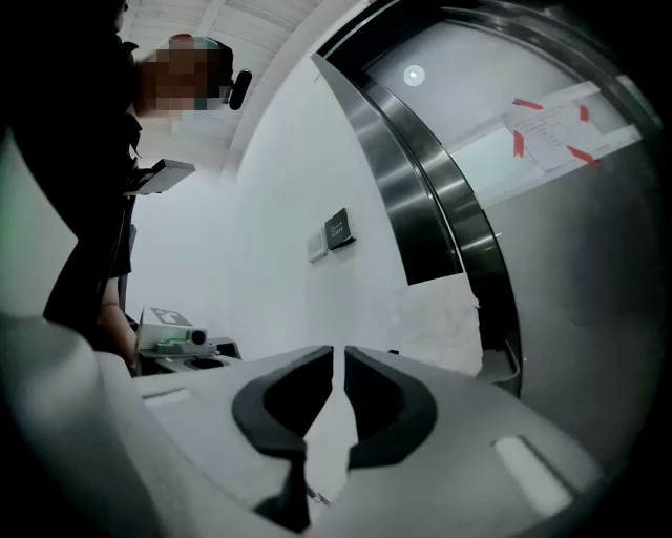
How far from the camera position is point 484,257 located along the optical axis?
30.1cm

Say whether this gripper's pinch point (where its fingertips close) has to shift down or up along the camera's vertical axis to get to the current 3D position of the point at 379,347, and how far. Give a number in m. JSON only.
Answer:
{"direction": "down", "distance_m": 0.115}

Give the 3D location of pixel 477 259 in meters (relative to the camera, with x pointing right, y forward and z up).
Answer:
(0.341, 0.313, 0.023)

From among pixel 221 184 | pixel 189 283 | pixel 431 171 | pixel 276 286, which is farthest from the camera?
pixel 221 184

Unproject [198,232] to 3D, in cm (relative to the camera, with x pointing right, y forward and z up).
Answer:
(-198.5, 182.8, 51.5)

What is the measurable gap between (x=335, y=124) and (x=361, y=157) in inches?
10.45

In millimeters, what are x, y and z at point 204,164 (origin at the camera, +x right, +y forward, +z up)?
(-2378, 2033, 1863)

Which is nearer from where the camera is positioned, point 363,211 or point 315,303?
point 363,211

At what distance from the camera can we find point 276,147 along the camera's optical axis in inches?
34.33

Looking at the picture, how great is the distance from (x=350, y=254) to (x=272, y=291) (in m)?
0.472

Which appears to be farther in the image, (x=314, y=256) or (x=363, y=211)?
(x=314, y=256)

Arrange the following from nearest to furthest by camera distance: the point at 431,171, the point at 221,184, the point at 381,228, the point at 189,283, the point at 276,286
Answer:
1. the point at 381,228
2. the point at 431,171
3. the point at 276,286
4. the point at 189,283
5. the point at 221,184

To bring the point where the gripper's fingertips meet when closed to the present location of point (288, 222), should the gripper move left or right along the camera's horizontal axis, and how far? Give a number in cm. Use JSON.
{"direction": "left", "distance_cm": 19.5}

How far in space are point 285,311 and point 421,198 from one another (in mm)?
583

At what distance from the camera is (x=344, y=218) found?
0.390 metres

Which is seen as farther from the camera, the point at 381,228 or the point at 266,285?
the point at 266,285

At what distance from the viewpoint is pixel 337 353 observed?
1.291 feet

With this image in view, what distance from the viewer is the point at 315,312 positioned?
18.46 inches

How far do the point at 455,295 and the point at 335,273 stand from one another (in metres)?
0.289

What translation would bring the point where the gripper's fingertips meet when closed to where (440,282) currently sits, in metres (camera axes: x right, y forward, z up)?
(0.152, 0.093, 0.034)

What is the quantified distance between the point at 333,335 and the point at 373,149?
0.460 m

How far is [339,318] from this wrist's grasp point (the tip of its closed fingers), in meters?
0.304

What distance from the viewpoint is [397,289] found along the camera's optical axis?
29.5 cm

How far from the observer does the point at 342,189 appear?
421 mm

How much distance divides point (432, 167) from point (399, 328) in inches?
18.29

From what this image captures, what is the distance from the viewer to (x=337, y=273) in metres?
0.416

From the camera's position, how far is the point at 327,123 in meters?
0.507
